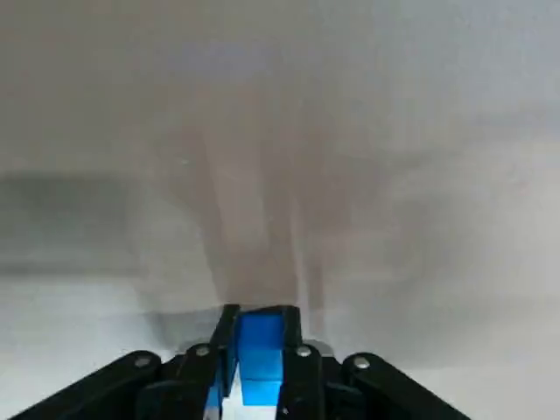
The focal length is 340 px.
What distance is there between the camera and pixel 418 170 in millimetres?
128

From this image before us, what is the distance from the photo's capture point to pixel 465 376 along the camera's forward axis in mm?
178

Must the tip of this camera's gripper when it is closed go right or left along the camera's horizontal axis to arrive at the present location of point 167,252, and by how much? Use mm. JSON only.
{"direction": "left", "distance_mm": 39}

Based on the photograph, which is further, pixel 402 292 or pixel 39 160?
pixel 402 292

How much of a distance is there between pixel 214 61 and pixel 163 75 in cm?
1.8

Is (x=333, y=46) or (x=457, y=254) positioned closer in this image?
(x=333, y=46)

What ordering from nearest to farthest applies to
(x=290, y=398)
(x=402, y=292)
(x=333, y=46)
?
(x=290, y=398), (x=333, y=46), (x=402, y=292)

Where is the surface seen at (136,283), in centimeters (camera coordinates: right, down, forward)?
(-6.3, 3.0, 14.6)

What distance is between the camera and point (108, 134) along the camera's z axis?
11.8cm

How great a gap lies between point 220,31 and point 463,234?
12.1 centimetres

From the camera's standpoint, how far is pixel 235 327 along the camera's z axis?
134 millimetres

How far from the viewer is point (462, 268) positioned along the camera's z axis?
0.489 ft

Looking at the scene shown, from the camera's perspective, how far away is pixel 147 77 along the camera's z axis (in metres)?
0.110

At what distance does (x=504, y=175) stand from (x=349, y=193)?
2.39 inches

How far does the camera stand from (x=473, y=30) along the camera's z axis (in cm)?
10.8

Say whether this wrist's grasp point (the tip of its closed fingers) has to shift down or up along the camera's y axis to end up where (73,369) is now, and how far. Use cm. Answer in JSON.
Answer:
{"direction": "down", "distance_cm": 2.6}

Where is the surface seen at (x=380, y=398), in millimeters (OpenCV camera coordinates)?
(26, 49, 90)

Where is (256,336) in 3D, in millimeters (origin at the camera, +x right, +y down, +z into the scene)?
(-10, 49, 136)

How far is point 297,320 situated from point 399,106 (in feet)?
0.290

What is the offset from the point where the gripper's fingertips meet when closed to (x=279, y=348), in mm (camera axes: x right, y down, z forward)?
(7, 2, -22)

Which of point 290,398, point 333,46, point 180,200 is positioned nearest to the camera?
point 290,398

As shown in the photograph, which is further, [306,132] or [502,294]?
[502,294]

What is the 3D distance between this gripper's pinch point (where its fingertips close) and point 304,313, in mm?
19

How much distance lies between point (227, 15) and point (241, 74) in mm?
18

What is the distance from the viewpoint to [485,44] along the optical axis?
0.110 metres

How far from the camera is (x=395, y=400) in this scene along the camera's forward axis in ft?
0.281

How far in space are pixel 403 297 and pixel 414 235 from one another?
0.106 feet
